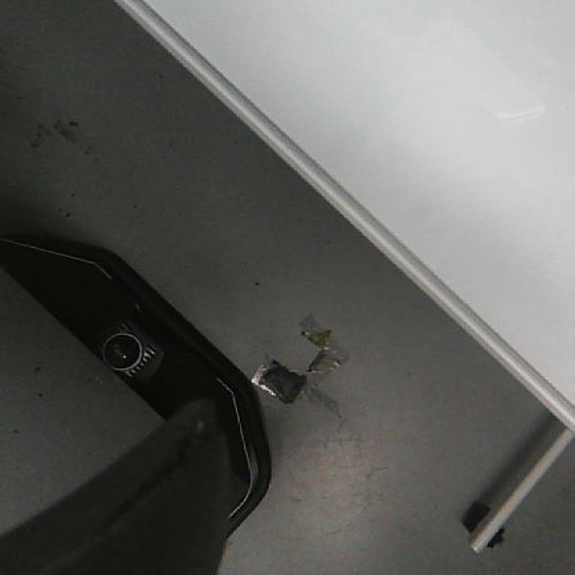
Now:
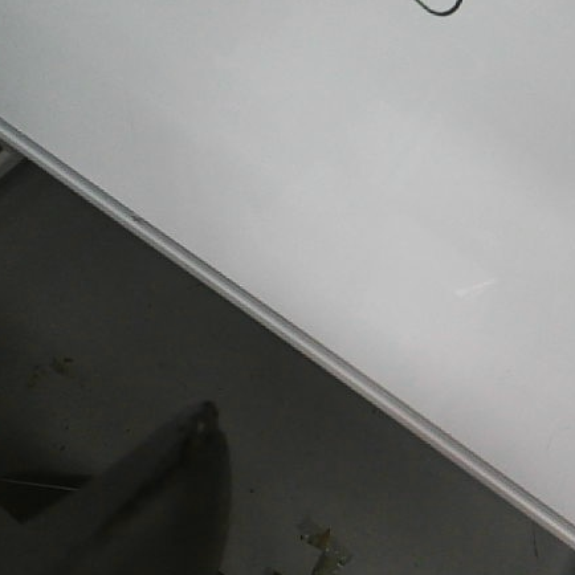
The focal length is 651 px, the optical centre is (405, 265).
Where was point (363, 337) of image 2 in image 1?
[382, 178]
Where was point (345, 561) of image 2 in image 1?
[342, 360]
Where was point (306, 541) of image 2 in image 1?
[307, 337]
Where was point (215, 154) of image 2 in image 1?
out of view
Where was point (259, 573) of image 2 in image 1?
[259, 358]
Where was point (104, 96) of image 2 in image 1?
out of view
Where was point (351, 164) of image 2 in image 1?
out of view
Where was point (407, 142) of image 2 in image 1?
out of view
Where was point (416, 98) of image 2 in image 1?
out of view
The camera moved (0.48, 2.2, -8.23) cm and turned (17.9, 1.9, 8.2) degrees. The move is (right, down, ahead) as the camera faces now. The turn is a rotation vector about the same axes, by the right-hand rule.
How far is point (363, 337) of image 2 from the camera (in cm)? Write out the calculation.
Same point in image 1: (382, 178)
Lens distortion: small
With the camera's turn undone = (382, 178) rotated by (-17.9, -1.9, -8.2) degrees = (362, 388)
Disparity in y = 388 - 337 = 51 px
Pixels from centre = 388 - 265 = 123 px
Depth = (focal length · move down - pixels from centre · move ahead) / disparity = (651 · 2.2 - 123 · (-8.23)) / 51 = (1432.2 - (-1012.29)) / 51 = 2444.49 / 51 = 47.9 cm
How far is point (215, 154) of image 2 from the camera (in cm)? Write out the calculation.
Same point in image 1: out of view, so can't triangulate
Estimated depth ≈ 46.5 cm
